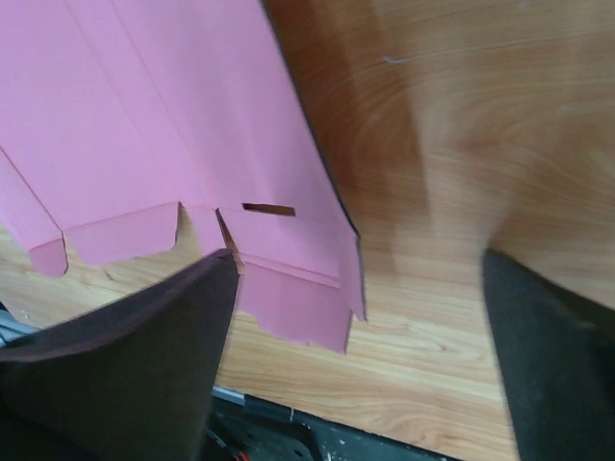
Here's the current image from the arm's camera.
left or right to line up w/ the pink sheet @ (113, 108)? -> For the pink sheet @ (113, 108), it's left.
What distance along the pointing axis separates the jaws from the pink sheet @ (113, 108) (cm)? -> 7 cm from the fingertips.
